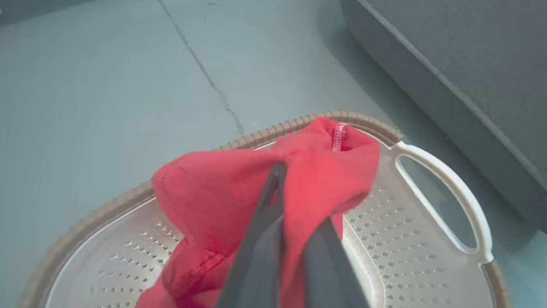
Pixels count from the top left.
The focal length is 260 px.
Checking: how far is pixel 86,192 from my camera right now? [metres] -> 0.336 m
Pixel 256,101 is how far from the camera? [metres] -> 0.431 m
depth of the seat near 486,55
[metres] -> 0.247 m
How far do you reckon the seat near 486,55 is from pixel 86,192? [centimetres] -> 48.4 cm
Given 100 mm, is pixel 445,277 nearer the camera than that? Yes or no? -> no
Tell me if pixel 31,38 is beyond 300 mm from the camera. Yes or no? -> yes
